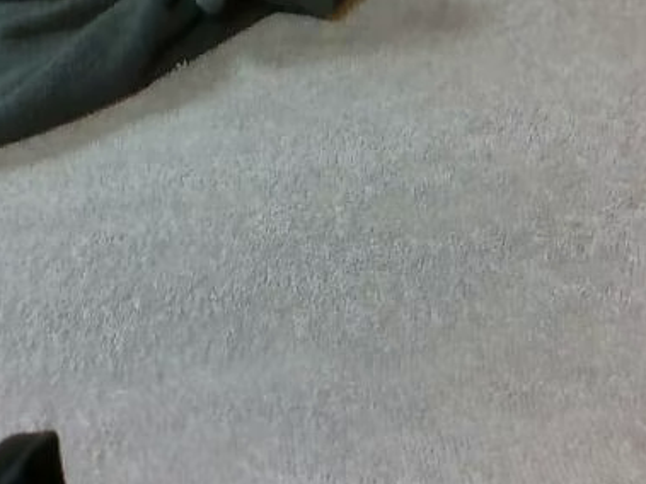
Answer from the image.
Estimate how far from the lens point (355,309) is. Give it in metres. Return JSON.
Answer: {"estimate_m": 0.413}
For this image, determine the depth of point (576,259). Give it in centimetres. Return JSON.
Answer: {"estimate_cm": 41.4}
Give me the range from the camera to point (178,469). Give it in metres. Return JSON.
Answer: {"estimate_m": 0.377}
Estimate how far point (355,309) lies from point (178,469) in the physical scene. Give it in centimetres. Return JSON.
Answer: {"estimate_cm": 9.4}
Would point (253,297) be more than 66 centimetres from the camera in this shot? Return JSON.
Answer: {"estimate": false}
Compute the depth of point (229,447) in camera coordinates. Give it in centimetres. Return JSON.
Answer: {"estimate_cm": 37.9}
